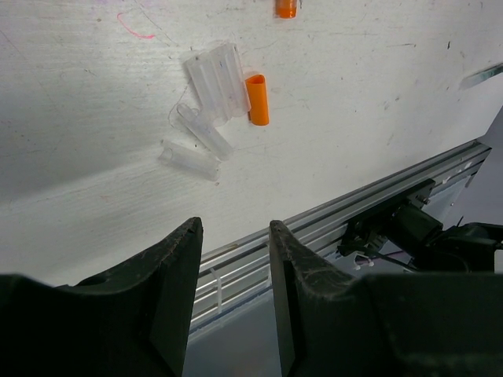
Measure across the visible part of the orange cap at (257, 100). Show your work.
Real size ≈ 3.0 cm
Opposite edges: (254, 75), (260, 125)
Size in the image = √((260 - 254)² + (125 - 75)²) = 50 px
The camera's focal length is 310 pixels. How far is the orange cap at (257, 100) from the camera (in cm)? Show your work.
Distance = focal length · real size / size in the image = 310 · 3.0 / 50 = 18.6 cm
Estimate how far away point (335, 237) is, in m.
0.406
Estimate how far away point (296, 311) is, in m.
0.062
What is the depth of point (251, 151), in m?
0.224
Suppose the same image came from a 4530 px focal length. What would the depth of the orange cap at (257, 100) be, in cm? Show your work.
Distance = focal length · real size / size in the image = 4530 · 3.0 / 50 = 271.8 cm
